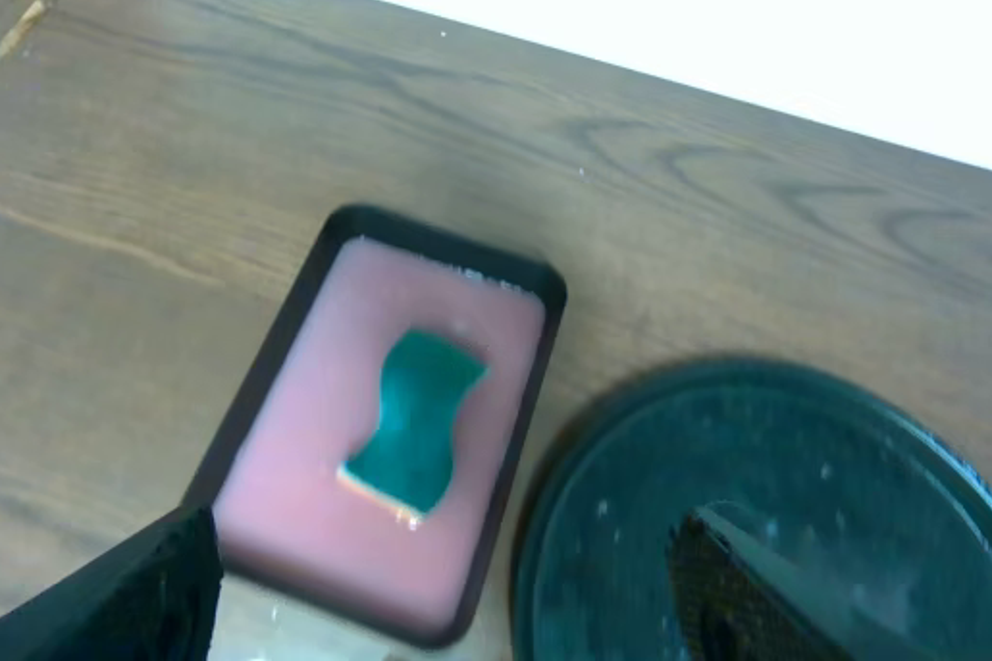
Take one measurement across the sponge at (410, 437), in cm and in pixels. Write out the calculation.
Real size ≈ 11.7 cm
Edge pixels: (383, 504), (450, 342)
Size in the image = √((450 - 383)² + (504 - 342)²) = 175 px
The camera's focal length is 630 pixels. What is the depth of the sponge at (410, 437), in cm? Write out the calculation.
Distance from the camera = focal length · real size / size in the image = 630 · 11.7 / 175 = 42.1 cm
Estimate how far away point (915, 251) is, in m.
0.540
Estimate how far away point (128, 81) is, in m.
0.561
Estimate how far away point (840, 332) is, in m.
0.501
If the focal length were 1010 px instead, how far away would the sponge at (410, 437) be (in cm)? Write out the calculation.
Distance from the camera = focal length · real size / size in the image = 1010 · 11.7 / 175 = 67.5 cm
